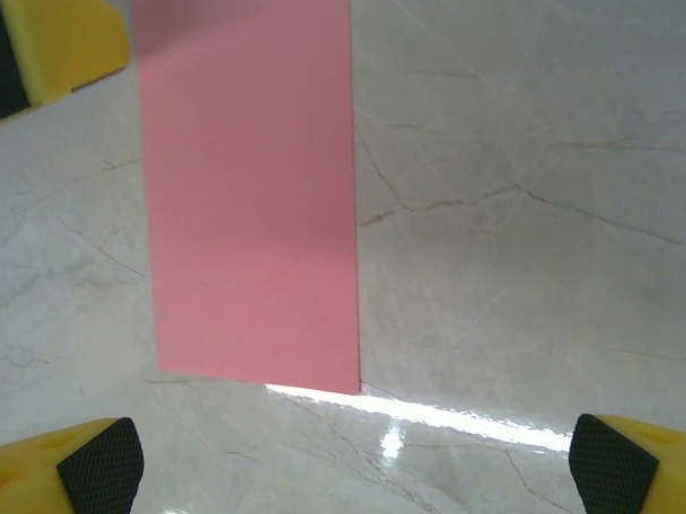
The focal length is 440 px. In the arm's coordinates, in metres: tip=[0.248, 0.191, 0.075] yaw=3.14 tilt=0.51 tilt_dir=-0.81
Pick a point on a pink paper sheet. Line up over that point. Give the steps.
Pink paper sheet: at (246, 112)
Where the gripper would land: (423, 355)
Error right in the image ≈ -0.066 m
Error up in the image ≈ 0.089 m
Image right, in the arm's axes = (cos(yaw), sin(yaw)) = (cos(3.14), sin(3.14)) = (-1.000, 0.002)
Image up, in the arm's axes = (-sin(yaw), cos(yaw)) = (-0.002, -1.000)
Move = error right × image right + error up × image up = -0.066 × (-1.000, 0.002) + 0.089 × (-0.002, -1.000) = (0.066, -0.089) m
Goal = tip + move = (0.248, 0.191) + (0.066, -0.089) = (0.314, 0.102) m
Length of the move = √(0.066² + (-0.089)²) = 0.111 m
Already lined up (within 0.02 m)? 0.111 ≥ 0.02, so no
